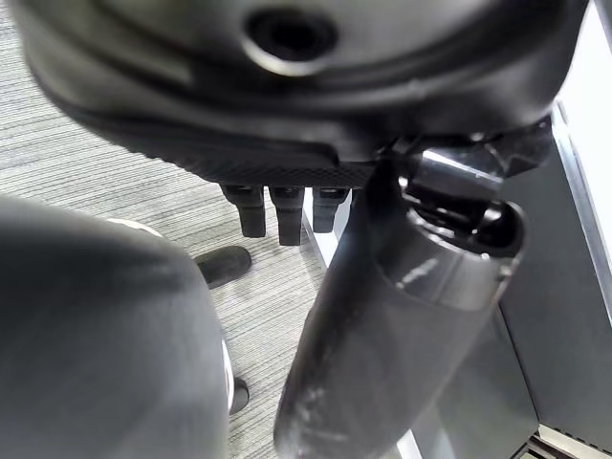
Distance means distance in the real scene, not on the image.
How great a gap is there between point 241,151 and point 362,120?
1.08 inches

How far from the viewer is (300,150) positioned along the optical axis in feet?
0.209

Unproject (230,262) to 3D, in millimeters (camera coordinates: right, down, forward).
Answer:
(-181, 44, 589)

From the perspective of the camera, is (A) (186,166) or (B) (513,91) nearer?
(B) (513,91)

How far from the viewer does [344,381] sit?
0.081 metres

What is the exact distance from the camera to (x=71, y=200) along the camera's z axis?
53.9cm

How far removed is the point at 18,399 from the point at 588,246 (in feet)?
1.179

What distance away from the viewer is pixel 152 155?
2.69 inches

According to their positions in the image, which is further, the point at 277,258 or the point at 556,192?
the point at 277,258

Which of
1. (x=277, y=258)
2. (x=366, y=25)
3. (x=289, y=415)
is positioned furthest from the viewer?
(x=277, y=258)

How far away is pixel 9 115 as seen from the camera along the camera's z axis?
518 millimetres

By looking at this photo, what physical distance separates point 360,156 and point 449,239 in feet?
0.086

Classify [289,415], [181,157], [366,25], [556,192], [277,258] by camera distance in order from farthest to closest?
[277,258] → [556,192] → [289,415] → [181,157] → [366,25]

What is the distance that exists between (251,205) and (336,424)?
90 mm

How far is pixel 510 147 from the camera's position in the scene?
5.6 centimetres

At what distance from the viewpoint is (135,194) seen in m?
0.566

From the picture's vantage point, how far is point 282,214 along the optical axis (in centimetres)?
14.7

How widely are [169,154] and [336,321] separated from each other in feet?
0.189

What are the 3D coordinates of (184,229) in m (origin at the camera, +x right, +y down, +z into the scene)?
(-0.274, -0.022, 0.585)

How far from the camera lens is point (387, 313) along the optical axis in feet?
0.213

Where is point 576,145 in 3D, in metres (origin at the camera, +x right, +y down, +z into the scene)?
(0.185, -0.069, 0.208)

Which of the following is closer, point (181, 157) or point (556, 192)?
point (181, 157)
